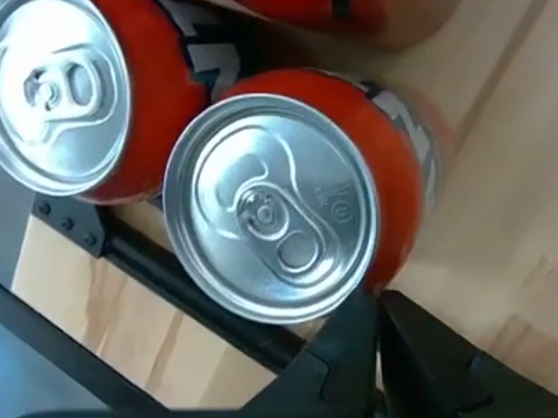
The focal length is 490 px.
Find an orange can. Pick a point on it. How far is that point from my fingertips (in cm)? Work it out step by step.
Where the fingertips would meet: at (377, 309), depth ≈ 11.0 cm
Orange can: at (309, 161), depth ≈ 10.6 cm
Ahead = object depth - fingertip depth = 10.6 - 11.0 = -0.4 cm
Right of the fingertips ≈ -1.5 cm
Down from the fingertips ≈ -3.3 cm
Straight-line distance = √(ahead² + right² + down²) = √((-0.4)² + (-1.5)² + (-3.3)²) = 3.6 cm
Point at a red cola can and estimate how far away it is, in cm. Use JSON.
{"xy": [103, 56], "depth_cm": 11.6}
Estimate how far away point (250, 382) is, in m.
0.336
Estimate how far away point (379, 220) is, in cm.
10.7
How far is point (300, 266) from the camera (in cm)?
11.5
